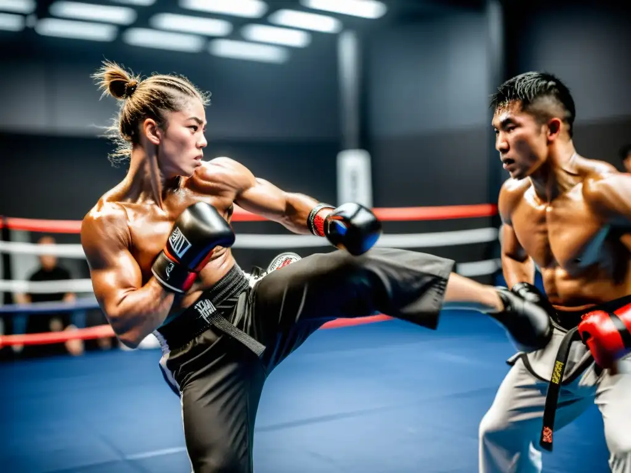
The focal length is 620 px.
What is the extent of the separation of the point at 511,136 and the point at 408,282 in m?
0.63

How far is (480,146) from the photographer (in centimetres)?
681

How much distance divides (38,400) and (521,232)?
3010 mm

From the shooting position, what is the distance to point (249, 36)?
7.01 m

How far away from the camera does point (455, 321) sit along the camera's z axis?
605 cm

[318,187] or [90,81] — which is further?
[318,187]

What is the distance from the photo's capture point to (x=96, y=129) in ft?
19.6

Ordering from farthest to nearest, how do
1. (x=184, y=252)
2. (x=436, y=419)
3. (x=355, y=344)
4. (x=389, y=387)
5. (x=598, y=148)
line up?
(x=598, y=148) → (x=355, y=344) → (x=389, y=387) → (x=436, y=419) → (x=184, y=252)

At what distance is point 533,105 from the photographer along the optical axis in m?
1.88

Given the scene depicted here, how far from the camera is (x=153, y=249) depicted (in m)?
1.82

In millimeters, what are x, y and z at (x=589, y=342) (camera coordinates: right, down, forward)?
(733, 284, 1671)

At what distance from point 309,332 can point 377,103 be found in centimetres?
592

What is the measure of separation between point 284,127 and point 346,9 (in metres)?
1.51

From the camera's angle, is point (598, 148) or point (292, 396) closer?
point (292, 396)

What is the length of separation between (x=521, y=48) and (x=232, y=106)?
3.17m

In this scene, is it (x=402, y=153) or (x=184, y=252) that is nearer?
(x=184, y=252)

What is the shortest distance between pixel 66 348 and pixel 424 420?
3225mm

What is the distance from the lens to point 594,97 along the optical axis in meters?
6.05

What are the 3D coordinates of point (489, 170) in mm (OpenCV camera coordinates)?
(1888, -712, 6773)

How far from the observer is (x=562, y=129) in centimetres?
190

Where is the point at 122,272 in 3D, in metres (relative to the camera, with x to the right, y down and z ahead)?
(-0.52, 0.10, 1.69)

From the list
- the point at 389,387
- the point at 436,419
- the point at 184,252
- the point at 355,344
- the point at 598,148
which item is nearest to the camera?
the point at 184,252

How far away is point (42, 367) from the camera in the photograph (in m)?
4.57
